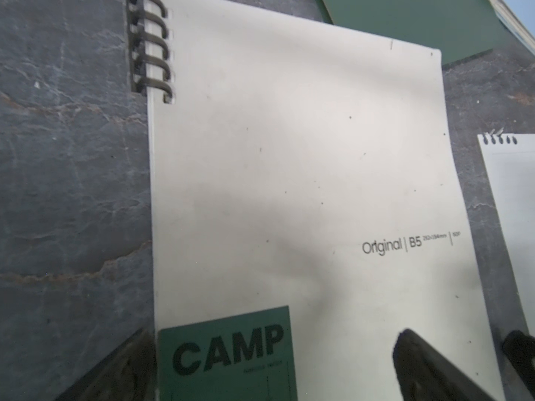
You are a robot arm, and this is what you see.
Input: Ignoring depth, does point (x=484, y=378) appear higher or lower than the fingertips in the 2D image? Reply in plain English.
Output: In the 2D image, point (x=484, y=378) appears lower than the fingertips.
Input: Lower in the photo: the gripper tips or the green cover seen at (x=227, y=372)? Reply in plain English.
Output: The green cover seen at (x=227, y=372) is lower in the photo.
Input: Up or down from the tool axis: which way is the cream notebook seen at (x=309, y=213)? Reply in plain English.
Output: To aim directly at the cream notebook seen at (x=309, y=213), the end effector must shift, in its own frame, up.
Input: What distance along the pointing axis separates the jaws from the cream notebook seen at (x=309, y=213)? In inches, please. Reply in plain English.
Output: The along-axis distance from the fingertips to the cream notebook seen at (x=309, y=213) works out to 2.0in.
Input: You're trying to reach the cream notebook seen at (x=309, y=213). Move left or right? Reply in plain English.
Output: To reach the cream notebook seen at (x=309, y=213), the hand has to go right.
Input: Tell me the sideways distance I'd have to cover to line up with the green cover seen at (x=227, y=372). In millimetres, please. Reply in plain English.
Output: Seen from the wrist camera, the green cover seen at (x=227, y=372) is offset from the fingertips by 20mm to the left.
